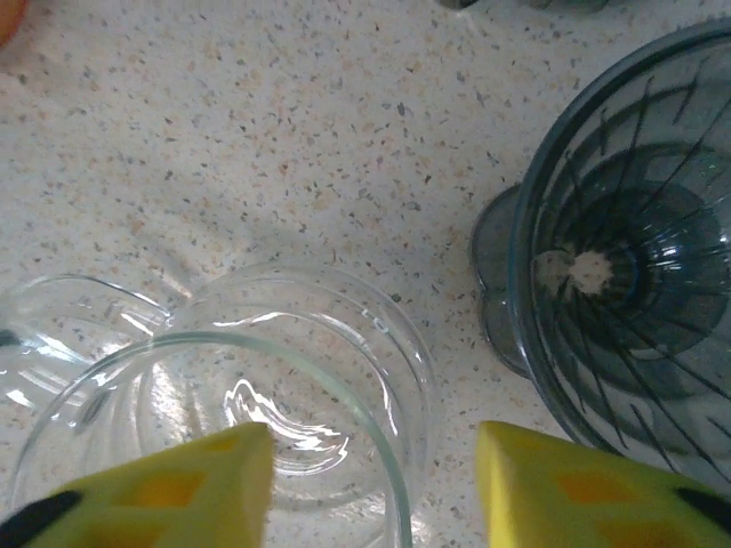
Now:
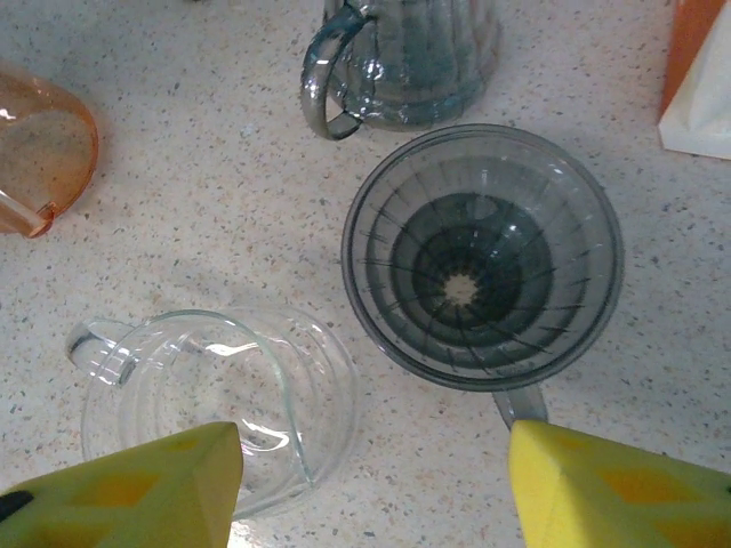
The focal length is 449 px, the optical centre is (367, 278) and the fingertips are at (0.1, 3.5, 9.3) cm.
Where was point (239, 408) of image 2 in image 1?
[256, 400]
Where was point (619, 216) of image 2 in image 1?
out of view
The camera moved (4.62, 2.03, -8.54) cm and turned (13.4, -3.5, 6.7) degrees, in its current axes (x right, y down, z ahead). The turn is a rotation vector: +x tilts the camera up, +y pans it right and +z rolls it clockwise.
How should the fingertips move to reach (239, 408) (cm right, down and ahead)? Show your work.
Same point in image 1: (256, 400)
Lens distortion: small
Without the rotation = (256, 400) rotated by (-13.4, 3.5, -6.7) degrees = (298, 532)
Shift in y = 532 - 408 = 124 px
Pixels from centre = 532 - 278 = 254 px
Depth = (focal length * move down - pixels from centre * move ahead) / shift = (449 * 2.03 - 254 * (-8.54)) / 124 = (911.47 - (-2169.16)) / 124 = 3080.63 / 124 = 24.8 cm
Right of the camera = (x - centre x) * depth / focal length = (239 - 367) * 24.8 / 449 = -7.1 cm
Down from the camera = (y - centre y) * depth / focal length = (408 - 278) * 24.8 / 449 = 7.2 cm
Offset = (right, down, depth) - fingertips = (-7.1, 7.2, 24.8) - (0.1, 3.5, 9.3) = (-7.2, 3.7, 15.5) cm
Would closing now pinch that exact spot? no
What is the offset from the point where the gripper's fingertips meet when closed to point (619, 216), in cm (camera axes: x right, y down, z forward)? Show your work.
Same point in image 1: out of view, so can't triangulate
Depth ~ 24.9 cm
Right of the camera ~ 14.2 cm
Down from the camera ~ -3.5 cm
Offset = (right, down, depth) - fingertips = (14.2, -3.5, 24.9) - (0.1, 3.5, 9.3) = (14.1, -7.0, 15.6) cm
Would closing now pinch that exact spot? no
